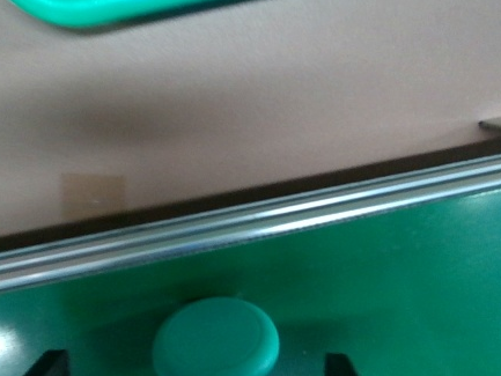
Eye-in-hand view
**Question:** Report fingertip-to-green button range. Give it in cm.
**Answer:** The fingertips are 2.0 cm from the green button.

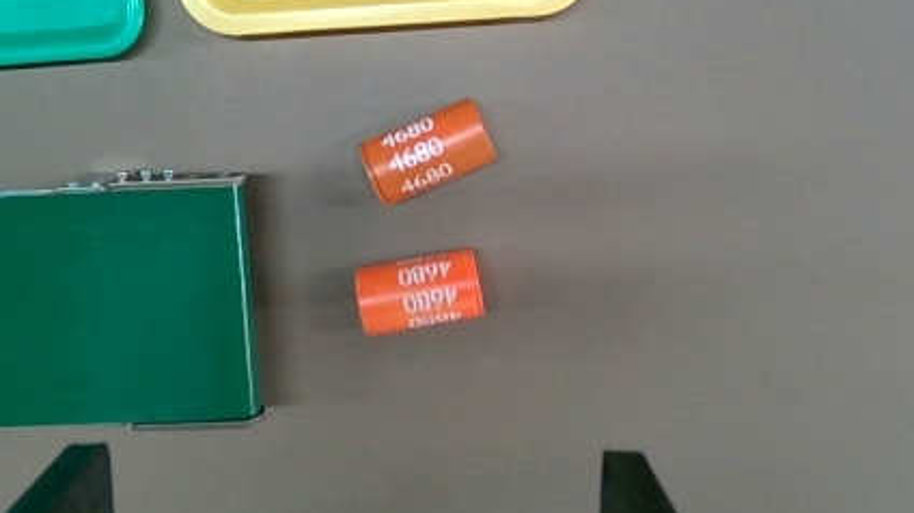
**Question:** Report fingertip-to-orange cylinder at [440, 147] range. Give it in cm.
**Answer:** The fingertips are 39.3 cm from the orange cylinder at [440, 147].

